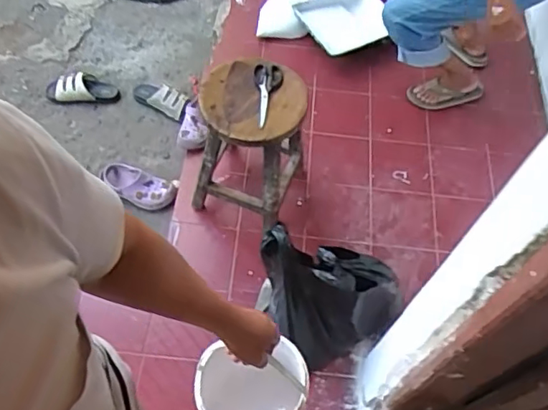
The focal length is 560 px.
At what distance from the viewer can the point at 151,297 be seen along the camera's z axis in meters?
0.607

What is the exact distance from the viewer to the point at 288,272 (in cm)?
138.7

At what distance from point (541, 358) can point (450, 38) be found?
5.970 ft

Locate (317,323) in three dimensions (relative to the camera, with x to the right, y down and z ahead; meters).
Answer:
(0.112, 0.306, 1.446)

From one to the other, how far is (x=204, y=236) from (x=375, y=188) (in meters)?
0.602

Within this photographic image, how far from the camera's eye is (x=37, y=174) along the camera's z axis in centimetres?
30.3

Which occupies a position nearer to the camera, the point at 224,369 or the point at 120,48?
the point at 224,369

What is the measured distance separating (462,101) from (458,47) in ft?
1.331

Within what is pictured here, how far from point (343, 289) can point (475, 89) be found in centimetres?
117.7

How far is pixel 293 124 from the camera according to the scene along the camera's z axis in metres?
1.508

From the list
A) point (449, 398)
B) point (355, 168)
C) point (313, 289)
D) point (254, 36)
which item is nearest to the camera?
point (449, 398)

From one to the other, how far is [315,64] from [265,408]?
4.924ft

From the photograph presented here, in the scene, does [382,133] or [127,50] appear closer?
[382,133]

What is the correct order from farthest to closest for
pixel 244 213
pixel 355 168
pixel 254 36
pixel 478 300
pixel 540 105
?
pixel 254 36, pixel 540 105, pixel 355 168, pixel 244 213, pixel 478 300

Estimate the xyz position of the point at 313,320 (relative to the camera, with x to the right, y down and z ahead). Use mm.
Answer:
(101, 299, 1450)

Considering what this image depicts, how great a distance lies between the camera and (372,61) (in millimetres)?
2200

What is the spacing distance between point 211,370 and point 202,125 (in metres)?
1.056

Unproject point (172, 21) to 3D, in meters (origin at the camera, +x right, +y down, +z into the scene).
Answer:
(-0.481, -0.871, 2.658)

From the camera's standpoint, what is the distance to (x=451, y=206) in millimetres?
1883

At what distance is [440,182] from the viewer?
6.364 ft

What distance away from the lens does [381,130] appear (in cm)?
208.8

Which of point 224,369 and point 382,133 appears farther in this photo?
point 382,133

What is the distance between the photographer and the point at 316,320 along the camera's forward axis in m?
1.441
